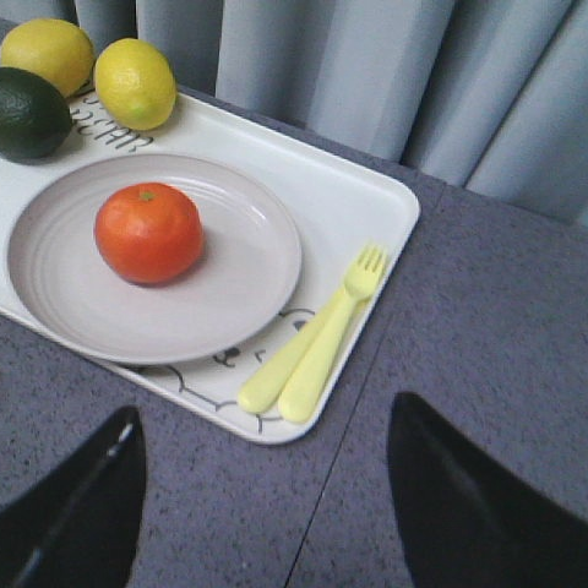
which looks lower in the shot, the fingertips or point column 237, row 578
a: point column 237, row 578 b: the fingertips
a
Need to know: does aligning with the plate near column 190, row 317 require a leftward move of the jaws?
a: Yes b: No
a
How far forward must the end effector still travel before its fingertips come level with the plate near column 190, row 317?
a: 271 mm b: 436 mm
a
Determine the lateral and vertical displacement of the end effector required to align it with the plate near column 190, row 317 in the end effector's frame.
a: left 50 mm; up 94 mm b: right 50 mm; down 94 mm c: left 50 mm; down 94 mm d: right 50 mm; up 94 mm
c
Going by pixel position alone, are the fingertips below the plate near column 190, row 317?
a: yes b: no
a
